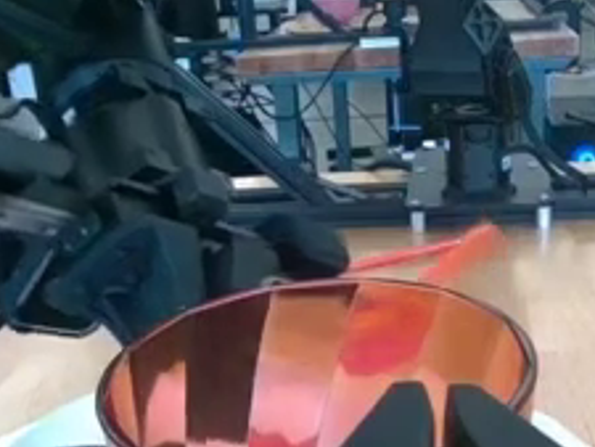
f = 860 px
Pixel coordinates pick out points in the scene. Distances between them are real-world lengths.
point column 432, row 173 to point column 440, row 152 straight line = 2.0 cm
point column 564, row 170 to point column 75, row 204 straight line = 55.7 cm
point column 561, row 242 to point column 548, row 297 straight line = 11.1 cm
